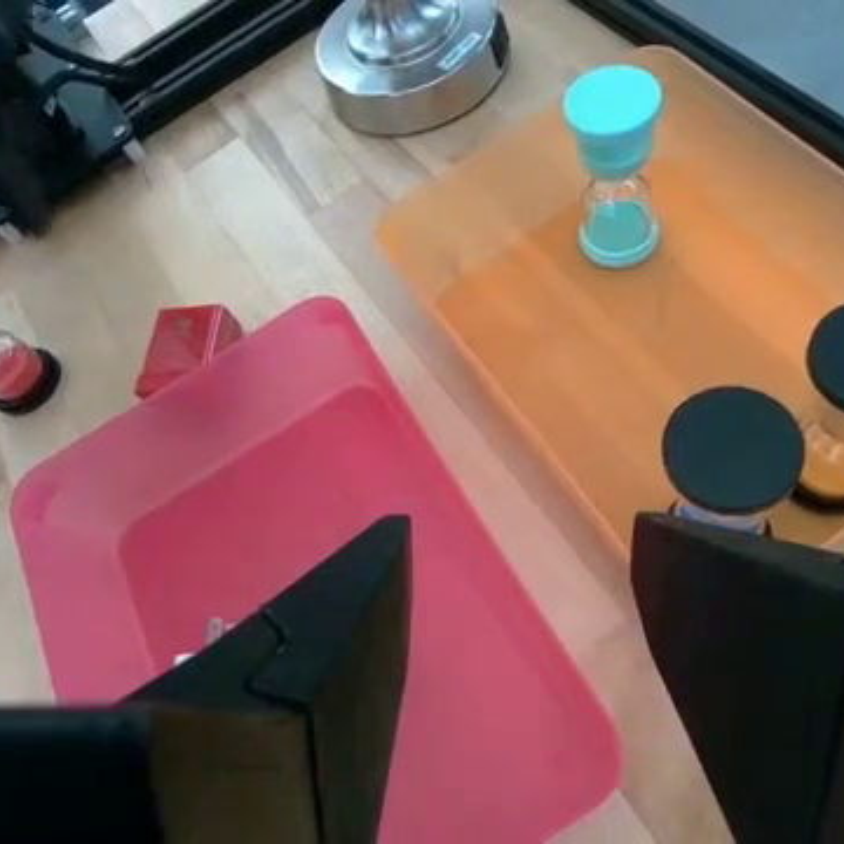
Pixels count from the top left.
Query: A cursor meant for the teal cap at <613, 101> was placed on the red plug block at <195, 331> by mistake. Which direction, as seen in this photo, corrects it: left or right?
Result: Right.
Query: To approach the teal cap at <613, 101> from the side away from the red plug block at <195, 331>, do I come in from the left or right, in the camera view?
Result: Right.
